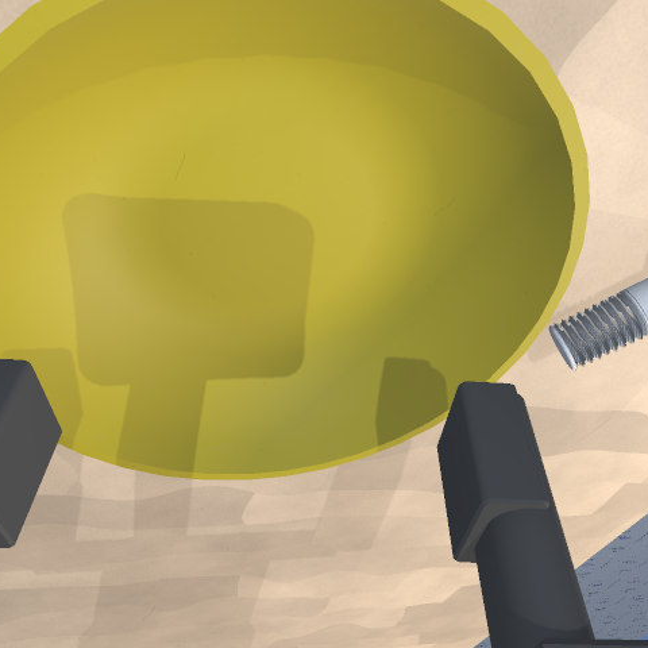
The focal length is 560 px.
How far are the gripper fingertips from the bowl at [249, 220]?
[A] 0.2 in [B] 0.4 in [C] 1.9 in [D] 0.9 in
[C] 1.9 in
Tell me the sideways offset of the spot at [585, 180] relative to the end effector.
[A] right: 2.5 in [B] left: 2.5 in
[A] right: 2.5 in
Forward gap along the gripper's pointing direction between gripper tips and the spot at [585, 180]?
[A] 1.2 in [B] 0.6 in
[A] 1.2 in
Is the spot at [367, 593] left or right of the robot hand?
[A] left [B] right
[B] right
